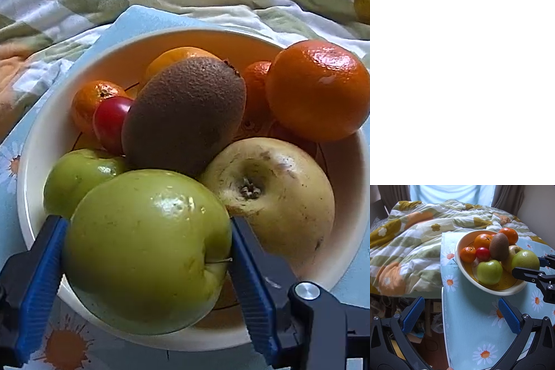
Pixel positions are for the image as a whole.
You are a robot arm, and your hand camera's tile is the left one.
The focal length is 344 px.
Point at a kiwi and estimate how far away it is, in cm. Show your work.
Position in the image: (181, 114)
Endpoints: (138, 94), (231, 141)
Span in pixels = sqrt((231 - 138)**2 + (141 - 94)**2) = 104 px
Physical span ~ 4.8 cm
Distance from the camera = focal length * physical span / span in pixels = 344 * 4.8 / 104 = 15.9 cm
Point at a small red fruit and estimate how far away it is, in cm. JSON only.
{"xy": [111, 114], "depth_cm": 18.2}
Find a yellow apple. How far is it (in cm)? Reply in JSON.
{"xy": [277, 192], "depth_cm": 12.6}
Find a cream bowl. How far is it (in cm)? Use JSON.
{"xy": [26, 179], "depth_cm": 18.9}
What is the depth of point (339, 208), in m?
0.160
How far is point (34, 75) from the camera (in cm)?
55.7
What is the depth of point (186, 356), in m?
0.155
